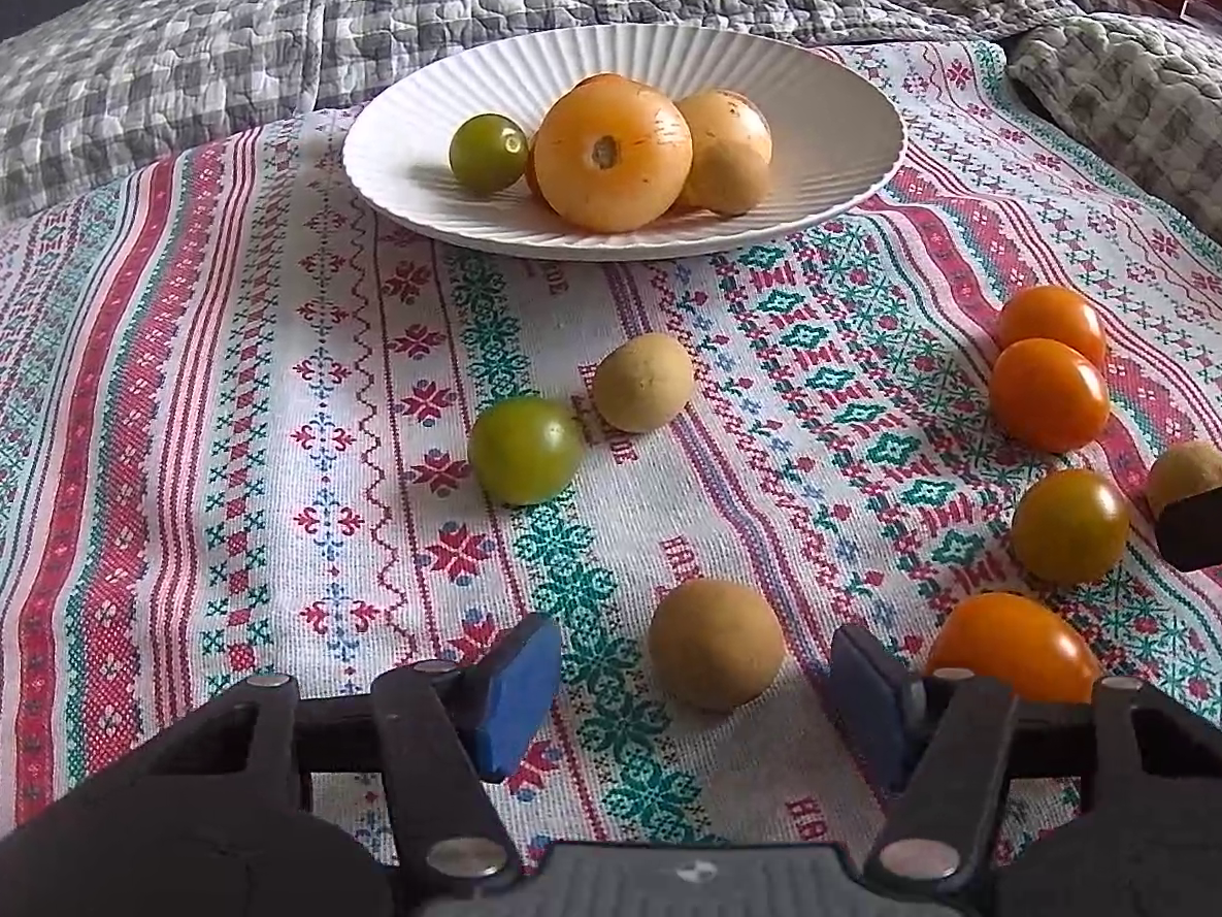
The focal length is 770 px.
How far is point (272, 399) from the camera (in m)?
0.199
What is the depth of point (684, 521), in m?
0.187
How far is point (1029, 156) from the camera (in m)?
0.345
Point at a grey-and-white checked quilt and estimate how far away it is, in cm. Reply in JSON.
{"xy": [201, 31], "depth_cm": 31.8}
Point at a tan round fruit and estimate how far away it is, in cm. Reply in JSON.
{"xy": [715, 643], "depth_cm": 14.4}
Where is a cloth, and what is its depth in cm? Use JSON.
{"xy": [201, 473], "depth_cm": 18.2}
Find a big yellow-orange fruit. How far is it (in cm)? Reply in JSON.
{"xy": [613, 152], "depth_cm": 22.1}
